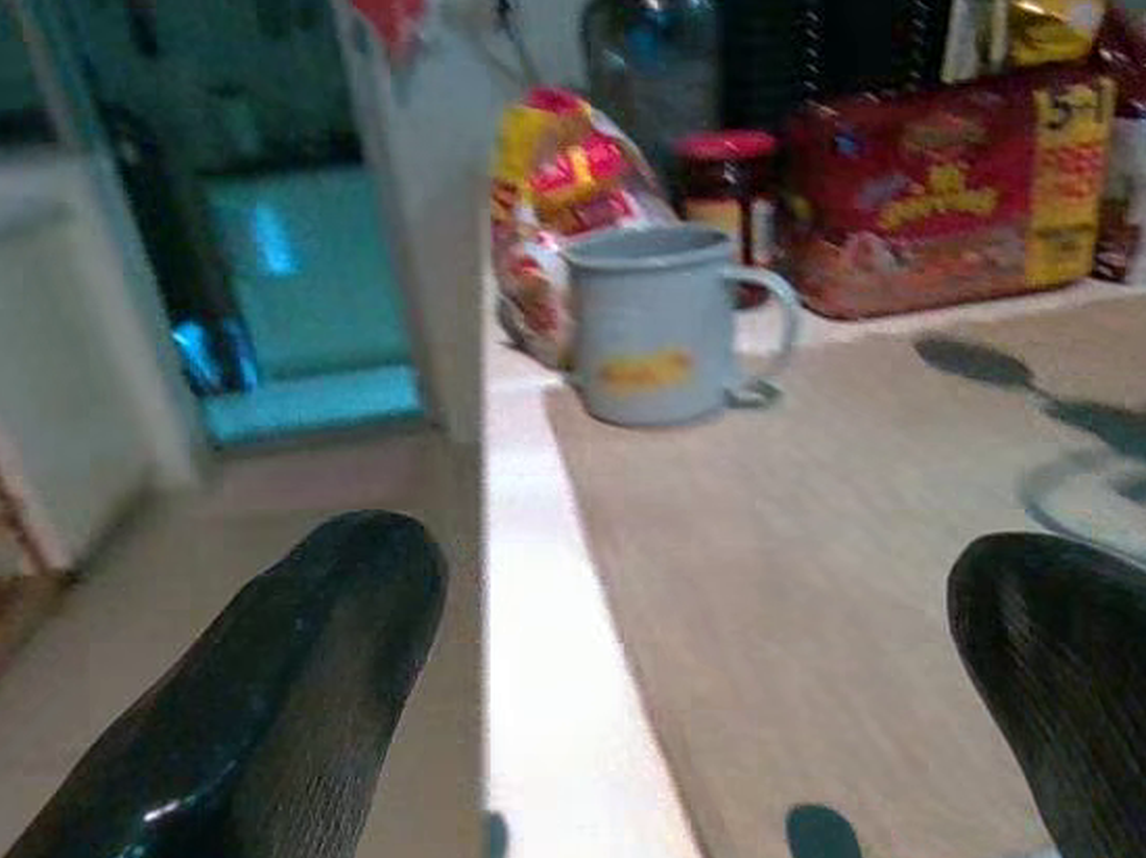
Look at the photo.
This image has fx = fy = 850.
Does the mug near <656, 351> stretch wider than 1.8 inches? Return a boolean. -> true
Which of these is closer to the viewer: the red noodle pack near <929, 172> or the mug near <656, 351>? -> the mug
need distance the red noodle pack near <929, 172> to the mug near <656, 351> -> 21 centimeters
